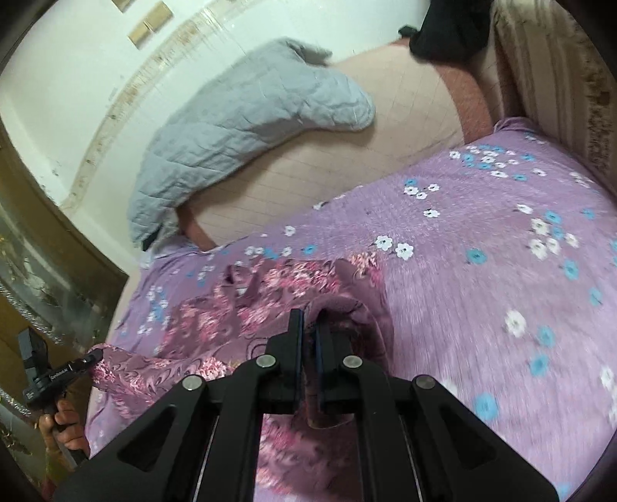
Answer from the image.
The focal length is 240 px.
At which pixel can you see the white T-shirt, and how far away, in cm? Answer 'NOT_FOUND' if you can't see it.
NOT_FOUND

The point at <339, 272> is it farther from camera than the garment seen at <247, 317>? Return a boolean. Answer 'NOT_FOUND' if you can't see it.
false

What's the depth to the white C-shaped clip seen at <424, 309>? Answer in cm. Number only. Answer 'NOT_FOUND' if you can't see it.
NOT_FOUND

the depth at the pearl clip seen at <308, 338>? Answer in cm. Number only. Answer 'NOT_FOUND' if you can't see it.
NOT_FOUND

